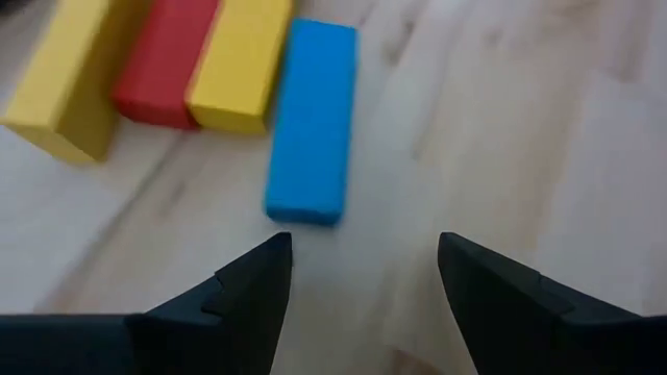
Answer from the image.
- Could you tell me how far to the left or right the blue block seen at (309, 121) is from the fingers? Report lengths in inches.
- For the fingers to line up with the blue block seen at (309, 121), the hand should shift 0.8 in left.
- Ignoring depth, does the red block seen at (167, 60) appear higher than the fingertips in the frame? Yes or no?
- Yes.
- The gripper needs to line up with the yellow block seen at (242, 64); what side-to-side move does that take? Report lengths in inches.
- The side-to-side move that centers the gripper on the yellow block seen at (242, 64) is 1.7 in left.
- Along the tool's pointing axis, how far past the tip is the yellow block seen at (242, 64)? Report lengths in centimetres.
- In the pointing direction, the distance still to close between the jaws and the yellow block seen at (242, 64) is 2.5 cm.
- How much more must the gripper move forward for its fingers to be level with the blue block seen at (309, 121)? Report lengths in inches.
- Looking down the gripper's axis, the fingertips are behind the blue block seen at (309, 121) by 0.6 in.
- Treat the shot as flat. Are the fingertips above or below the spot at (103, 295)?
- The fingertips appear above the spot at (103, 295) in the shot.
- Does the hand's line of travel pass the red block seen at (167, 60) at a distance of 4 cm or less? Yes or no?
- No
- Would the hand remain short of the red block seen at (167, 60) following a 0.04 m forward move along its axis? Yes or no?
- No
